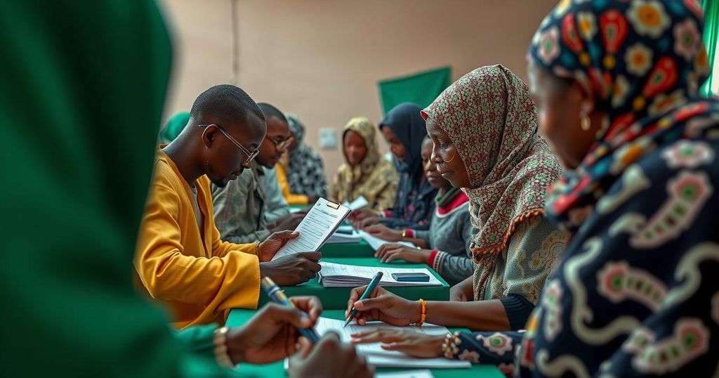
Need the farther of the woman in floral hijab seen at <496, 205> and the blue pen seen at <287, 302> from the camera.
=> The farther one is the woman in floral hijab.
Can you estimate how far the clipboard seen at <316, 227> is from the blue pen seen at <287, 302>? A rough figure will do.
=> Around 67 cm.
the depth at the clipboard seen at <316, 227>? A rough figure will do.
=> The clipboard seen at <316, 227> sits about 211 cm away.
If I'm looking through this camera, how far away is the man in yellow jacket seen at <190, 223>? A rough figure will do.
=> Roughly 198 cm from the viewpoint.
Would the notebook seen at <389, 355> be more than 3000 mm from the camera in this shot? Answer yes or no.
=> No
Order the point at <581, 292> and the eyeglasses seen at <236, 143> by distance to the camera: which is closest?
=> The point at <581, 292> is nearer.
